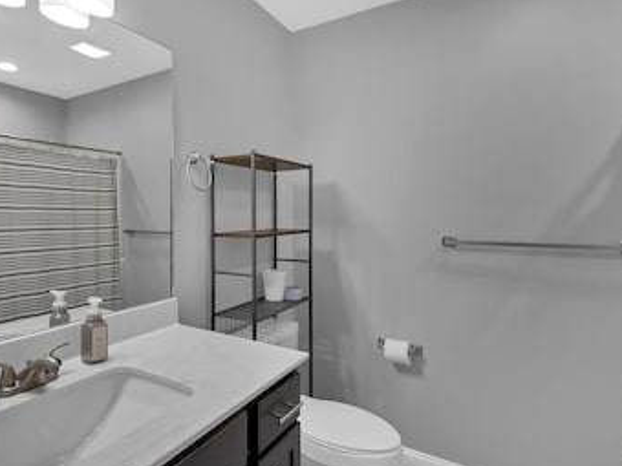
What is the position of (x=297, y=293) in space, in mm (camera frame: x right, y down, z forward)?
(-105, 311, 2205)

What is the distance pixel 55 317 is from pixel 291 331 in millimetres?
1267

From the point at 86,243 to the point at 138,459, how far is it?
0.76m

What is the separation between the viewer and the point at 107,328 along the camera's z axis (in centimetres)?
112

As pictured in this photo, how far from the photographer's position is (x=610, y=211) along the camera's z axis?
2.01m

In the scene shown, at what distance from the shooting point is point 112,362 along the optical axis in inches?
43.1

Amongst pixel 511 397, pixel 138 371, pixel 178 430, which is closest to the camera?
pixel 178 430

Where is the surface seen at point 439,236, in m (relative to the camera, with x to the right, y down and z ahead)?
(0.57, 0.02, 2.24)

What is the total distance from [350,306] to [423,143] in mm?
916

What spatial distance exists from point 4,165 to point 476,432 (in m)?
2.25

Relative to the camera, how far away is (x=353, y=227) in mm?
2380

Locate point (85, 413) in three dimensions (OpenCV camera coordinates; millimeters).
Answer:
(-572, 459, 954)

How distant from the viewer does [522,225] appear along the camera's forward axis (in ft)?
6.93

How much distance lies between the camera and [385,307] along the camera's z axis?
2334mm

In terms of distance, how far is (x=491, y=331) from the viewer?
2.16 metres

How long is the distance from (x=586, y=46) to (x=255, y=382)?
1922mm

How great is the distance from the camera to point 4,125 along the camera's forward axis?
922mm

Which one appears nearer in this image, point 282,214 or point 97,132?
point 97,132

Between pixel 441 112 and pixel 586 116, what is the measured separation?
1.73 ft

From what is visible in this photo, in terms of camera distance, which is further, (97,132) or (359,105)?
(359,105)

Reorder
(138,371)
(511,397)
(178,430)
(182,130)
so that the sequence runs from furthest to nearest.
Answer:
(511,397)
(182,130)
(138,371)
(178,430)

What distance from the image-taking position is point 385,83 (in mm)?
2303
